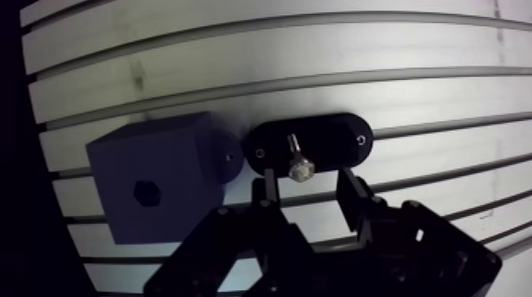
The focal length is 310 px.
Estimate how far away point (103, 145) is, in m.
0.175
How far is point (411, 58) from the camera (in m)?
0.226
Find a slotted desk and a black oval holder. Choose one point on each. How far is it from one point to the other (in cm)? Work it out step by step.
Slotted desk: at (317, 56), depth ~ 22.8 cm
Black oval holder: at (332, 138), depth ~ 23.1 cm
Offset in the image plane ~ 6.6 cm
Depth offset = 23.1 - 22.8 = 0.3 cm
Total distance = sqrt(offset in the image plane**2 + depth offset**2) = sqrt(6.6**2 + 0.3**2) = 6.6 cm
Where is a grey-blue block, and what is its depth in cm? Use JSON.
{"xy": [174, 158], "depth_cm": 17.7}
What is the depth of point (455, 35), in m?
0.218
